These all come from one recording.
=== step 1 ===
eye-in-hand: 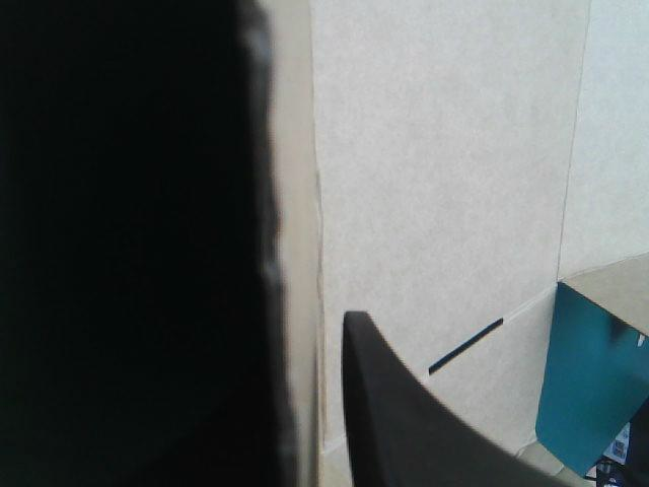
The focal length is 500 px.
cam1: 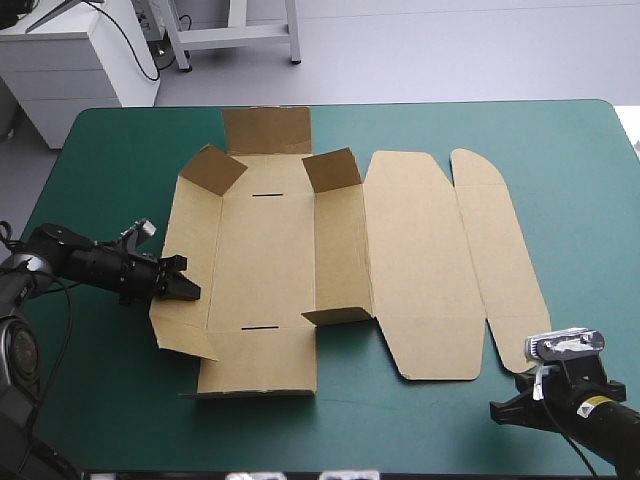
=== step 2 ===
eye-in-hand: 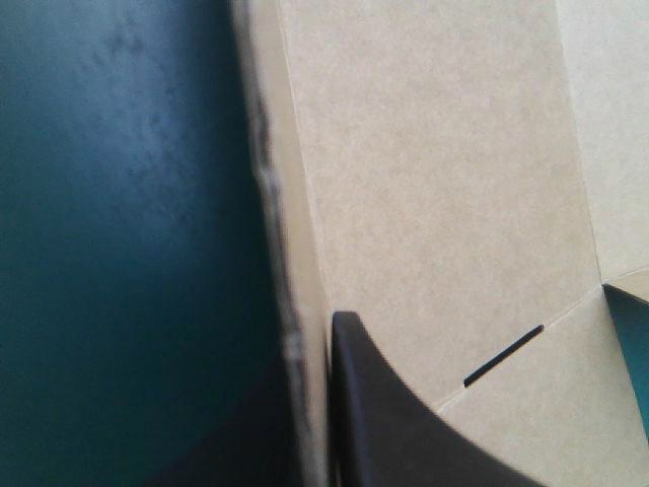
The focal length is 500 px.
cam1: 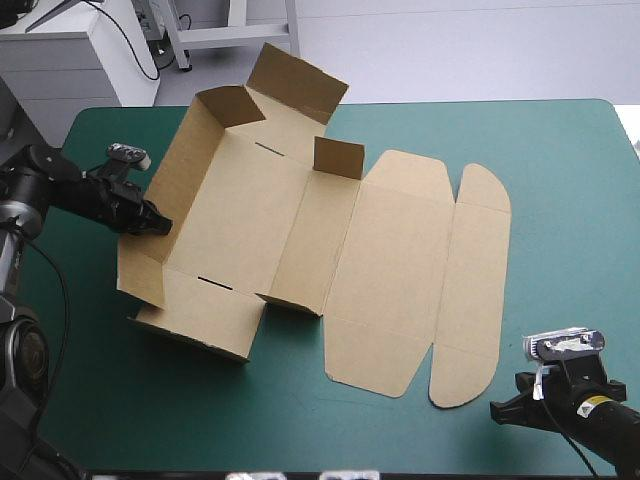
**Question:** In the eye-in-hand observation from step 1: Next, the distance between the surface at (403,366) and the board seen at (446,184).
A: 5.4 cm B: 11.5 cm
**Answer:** B

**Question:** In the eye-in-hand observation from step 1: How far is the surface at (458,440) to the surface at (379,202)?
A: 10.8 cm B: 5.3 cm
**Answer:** A

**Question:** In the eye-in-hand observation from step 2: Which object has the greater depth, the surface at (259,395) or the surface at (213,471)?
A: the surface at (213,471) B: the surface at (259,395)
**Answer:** B

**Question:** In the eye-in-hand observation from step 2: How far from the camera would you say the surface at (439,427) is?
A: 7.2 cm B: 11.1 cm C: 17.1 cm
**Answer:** A

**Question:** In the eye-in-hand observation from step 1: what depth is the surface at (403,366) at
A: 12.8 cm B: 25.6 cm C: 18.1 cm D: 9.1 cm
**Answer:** D

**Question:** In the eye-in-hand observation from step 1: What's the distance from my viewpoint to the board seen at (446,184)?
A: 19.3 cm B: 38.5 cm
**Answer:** A

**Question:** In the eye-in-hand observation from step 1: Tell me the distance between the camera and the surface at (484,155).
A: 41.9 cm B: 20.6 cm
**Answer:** B

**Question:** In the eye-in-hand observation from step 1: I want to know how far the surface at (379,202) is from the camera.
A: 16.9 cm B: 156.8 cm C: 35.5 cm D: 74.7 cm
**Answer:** A

